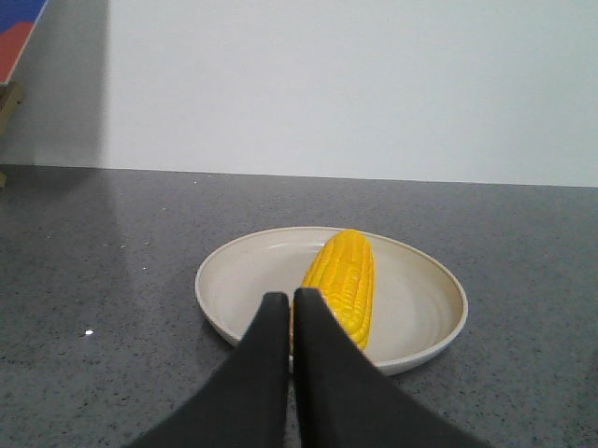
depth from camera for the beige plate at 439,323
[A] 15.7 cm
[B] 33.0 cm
[B]
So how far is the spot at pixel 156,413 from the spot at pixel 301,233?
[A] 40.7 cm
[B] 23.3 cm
[B]
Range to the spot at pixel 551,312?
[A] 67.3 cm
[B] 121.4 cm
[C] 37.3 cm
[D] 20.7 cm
[C]
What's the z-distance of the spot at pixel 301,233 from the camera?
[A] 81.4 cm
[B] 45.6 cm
[B]
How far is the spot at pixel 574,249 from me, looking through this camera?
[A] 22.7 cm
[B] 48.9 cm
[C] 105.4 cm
[B]
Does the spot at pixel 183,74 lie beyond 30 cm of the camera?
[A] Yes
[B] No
[A]
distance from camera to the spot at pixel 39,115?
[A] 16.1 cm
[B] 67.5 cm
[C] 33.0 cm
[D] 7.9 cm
[B]
